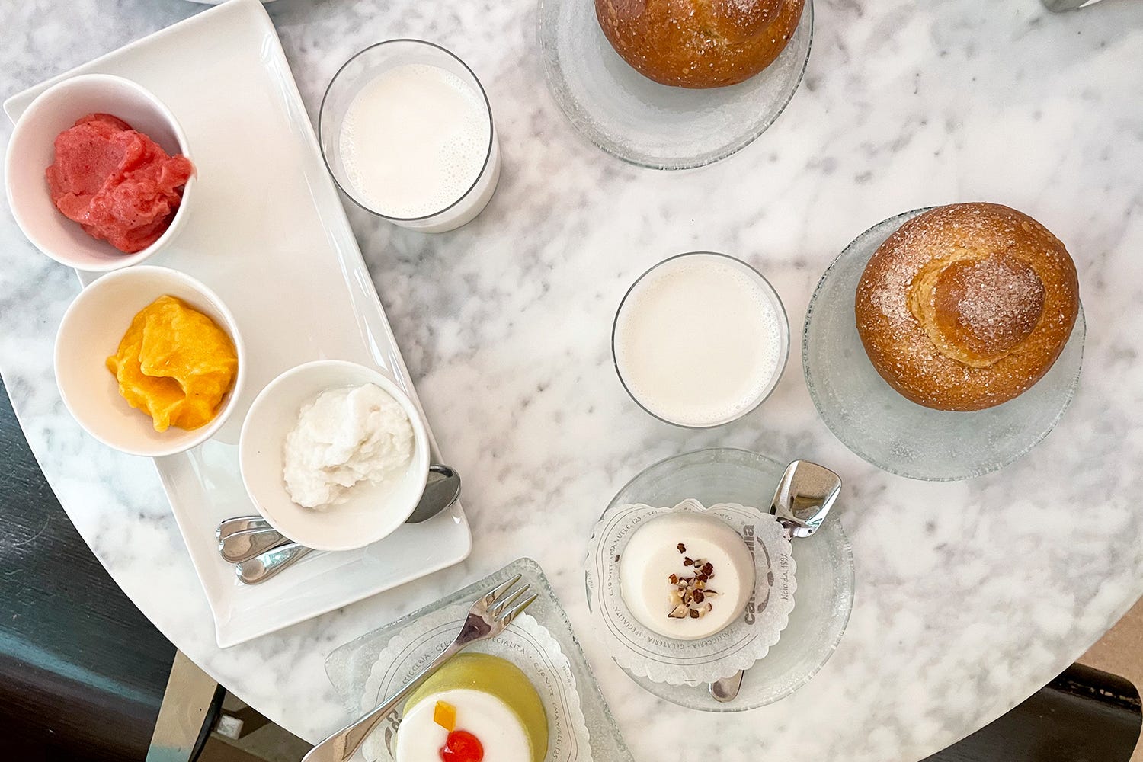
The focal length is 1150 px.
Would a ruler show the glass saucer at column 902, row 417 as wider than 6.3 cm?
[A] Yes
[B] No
[A]
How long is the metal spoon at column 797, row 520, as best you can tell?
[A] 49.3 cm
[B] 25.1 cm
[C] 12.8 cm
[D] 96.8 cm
[C]
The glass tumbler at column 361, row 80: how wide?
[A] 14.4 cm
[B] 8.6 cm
[B]
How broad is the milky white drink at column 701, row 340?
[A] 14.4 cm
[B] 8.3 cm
[B]
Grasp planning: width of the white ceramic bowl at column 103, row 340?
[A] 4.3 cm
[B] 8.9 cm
[B]
